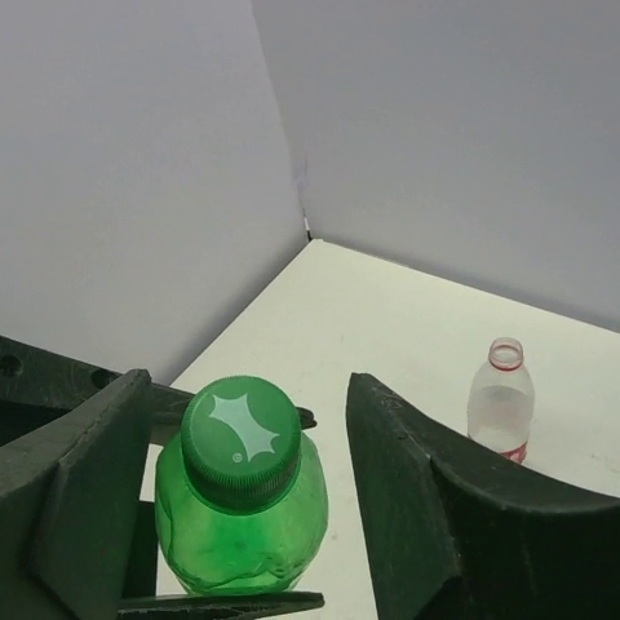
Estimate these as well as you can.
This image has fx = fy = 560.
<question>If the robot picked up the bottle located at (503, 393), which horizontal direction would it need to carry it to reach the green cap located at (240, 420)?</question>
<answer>left</answer>
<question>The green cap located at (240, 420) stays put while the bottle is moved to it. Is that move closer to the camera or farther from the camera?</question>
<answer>closer</answer>
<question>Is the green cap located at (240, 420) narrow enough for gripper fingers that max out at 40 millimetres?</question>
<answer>yes</answer>
